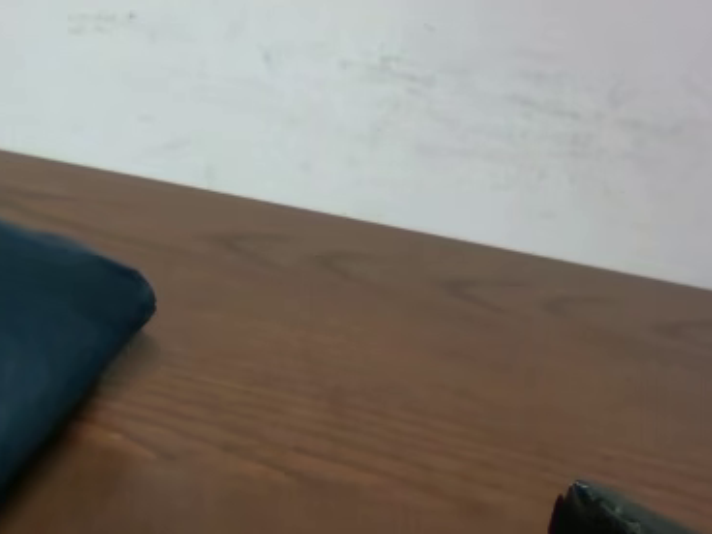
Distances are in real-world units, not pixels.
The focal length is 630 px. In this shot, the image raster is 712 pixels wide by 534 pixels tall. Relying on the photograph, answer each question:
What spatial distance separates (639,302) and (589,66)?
0.218 metres

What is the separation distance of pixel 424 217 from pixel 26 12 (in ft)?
1.300

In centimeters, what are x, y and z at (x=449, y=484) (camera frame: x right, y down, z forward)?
(5.0, 11.8, 34.6)

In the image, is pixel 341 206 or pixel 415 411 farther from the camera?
pixel 341 206

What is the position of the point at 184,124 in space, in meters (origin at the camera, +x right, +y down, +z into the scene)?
(-0.154, -0.128, 0.554)

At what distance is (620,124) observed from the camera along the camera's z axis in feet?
1.948

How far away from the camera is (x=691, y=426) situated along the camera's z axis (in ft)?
1.524

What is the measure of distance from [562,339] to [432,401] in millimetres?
166

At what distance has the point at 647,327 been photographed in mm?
581

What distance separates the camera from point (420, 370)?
0.433 metres

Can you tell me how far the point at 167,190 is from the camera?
57.7cm

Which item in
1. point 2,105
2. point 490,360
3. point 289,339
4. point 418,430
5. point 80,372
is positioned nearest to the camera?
point 80,372

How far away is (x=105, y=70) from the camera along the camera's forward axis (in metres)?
0.525

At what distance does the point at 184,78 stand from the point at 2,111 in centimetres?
17.1

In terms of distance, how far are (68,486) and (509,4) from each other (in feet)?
1.576

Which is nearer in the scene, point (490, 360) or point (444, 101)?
point (490, 360)

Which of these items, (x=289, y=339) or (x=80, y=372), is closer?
(x=80, y=372)

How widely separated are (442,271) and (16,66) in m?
0.415

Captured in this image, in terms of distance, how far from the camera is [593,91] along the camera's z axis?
57.7 cm

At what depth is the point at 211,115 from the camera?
0.553m

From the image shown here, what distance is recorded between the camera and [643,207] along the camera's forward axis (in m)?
0.636

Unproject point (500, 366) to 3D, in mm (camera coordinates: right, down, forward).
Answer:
(100, 71, 465)

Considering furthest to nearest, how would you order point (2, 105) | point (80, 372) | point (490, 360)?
point (2, 105), point (490, 360), point (80, 372)
